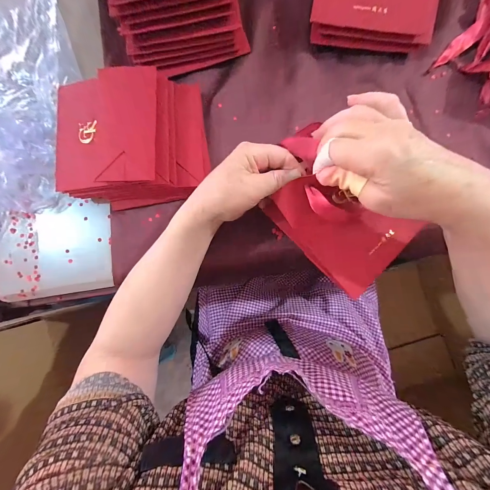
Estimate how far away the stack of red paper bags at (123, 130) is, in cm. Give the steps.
Endpoints: (56, 138), (206, 139)
Real size ≈ 19.0 cm
Size in the image = √((206 − 56)² + (139 − 138)²) = 150 px
Focal length ≈ 230 px
Depth = focal length × real size ÷ size in the image = 230 × 19.0 ÷ 150 = 29.1 cm
